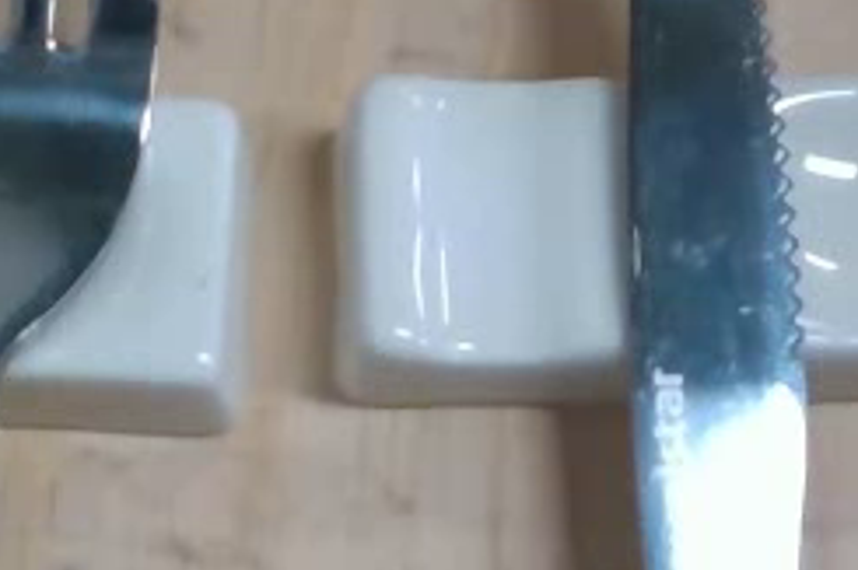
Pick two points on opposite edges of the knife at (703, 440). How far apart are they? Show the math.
Physical span ~ 1.7 cm
Opposite edges: (634, 443), (802, 436)
Span in pixels = sqrt((802 - 634)**2 + (443 - 436)**2) = 168 px
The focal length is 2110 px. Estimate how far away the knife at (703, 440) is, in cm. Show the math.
Distance = focal length * physical span / span in pixels = 2110 * 1.7 / 168 = 21.4 cm
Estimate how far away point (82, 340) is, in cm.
21.4
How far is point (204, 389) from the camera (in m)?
0.218
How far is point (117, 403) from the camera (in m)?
0.220
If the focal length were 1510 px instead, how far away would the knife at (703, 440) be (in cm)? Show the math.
Distance = focal length * physical span / span in pixels = 1510 * 1.7 / 168 = 15.3 cm
